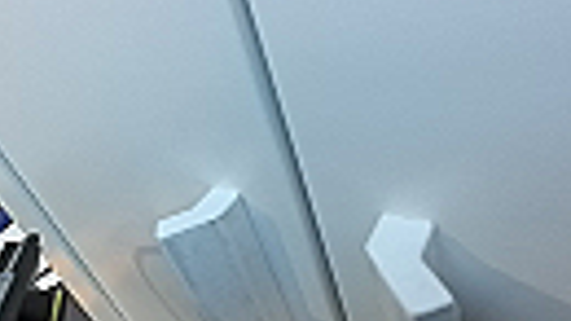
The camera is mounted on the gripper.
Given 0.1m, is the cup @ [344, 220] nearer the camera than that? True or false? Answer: This photo doesn't show any cup.
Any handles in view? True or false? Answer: True
